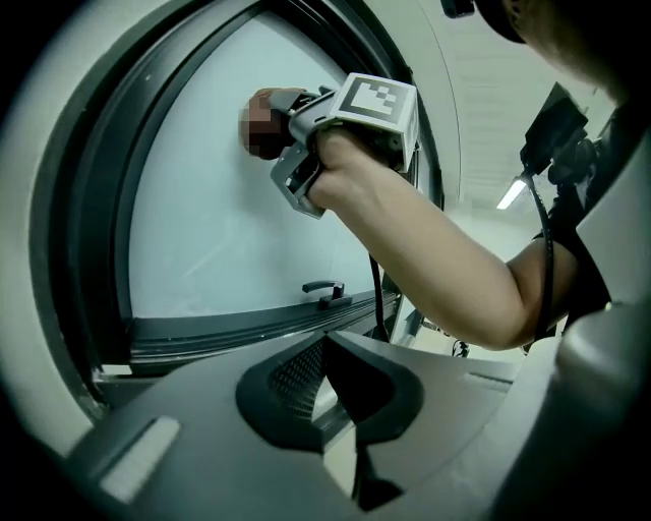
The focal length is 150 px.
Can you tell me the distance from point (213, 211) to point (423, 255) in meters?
0.266

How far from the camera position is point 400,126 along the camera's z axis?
9.1 centimetres

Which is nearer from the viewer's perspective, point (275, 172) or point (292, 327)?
point (275, 172)

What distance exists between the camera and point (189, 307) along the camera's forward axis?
0.594 ft

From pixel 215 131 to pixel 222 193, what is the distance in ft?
0.334

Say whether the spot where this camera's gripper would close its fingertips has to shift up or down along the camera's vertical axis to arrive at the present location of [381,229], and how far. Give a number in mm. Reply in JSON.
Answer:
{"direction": "up", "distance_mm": 76}

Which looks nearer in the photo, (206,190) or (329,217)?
(206,190)

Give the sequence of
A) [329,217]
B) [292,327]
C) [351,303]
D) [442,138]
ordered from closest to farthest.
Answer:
[292,327] → [329,217] → [351,303] → [442,138]

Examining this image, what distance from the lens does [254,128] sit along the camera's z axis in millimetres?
147

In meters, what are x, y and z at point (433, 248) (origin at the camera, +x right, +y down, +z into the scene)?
(0.085, -0.007, 0.106)

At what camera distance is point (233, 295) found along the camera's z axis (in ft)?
0.764

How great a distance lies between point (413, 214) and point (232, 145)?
0.273 meters

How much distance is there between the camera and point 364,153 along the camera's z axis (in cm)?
11.6

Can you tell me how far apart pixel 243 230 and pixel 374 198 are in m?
0.209

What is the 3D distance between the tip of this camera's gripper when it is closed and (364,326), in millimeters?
408

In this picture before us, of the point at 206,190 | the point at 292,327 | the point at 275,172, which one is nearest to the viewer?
the point at 275,172

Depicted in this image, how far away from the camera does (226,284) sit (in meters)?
0.223

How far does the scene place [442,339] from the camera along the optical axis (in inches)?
79.20

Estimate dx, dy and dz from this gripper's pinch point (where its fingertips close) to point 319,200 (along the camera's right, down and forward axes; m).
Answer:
(-0.014, -0.111, 0.039)

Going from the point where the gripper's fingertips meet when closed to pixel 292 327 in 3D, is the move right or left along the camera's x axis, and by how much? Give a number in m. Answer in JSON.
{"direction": "left", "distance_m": 0.067}

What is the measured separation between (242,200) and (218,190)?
0.136 feet

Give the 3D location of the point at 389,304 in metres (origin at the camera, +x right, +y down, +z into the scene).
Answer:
(0.274, 0.203, 0.624)

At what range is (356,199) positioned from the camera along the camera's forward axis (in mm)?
123

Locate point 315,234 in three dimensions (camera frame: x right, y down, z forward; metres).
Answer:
(-0.023, -0.054, 0.351)

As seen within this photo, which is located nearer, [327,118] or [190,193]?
[327,118]

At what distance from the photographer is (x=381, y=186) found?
115 millimetres

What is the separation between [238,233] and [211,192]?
0.075m
